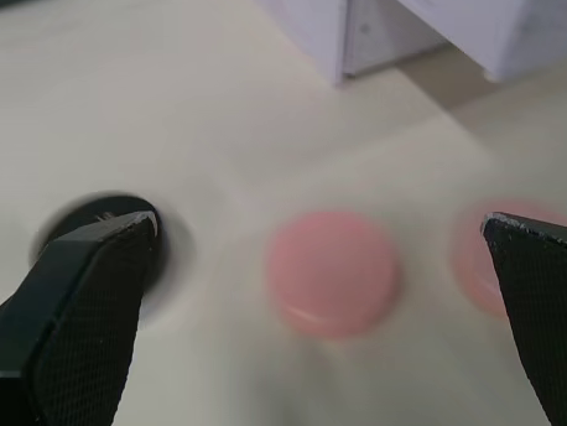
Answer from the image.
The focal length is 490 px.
Question: What's the length of the vector from point (402, 134) to point (324, 82)? (Unit: cm)
Answer: 6.3 centimeters

Question: Between point (373, 84) and point (566, 265), how far is it? (Unit: cm)
Answer: 23.7 centimeters

Question: Depth reading at point (566, 265)? (Unit: cm)
Answer: 7.5 centimeters

Question: Give the depth of point (463, 130) relative to the camera. (Unit: cm)
Answer: 26.9 centimeters

Question: Which has the larger depth value, point (473, 29) or point (402, 134)?
Answer: point (402, 134)

Question: Measure how far point (473, 29) and point (499, 24) are from each other. (Unit: cm)
Answer: 1.3 centimeters

Question: whether point (324, 82) is farther from the viewer than point (499, 24)
Answer: yes

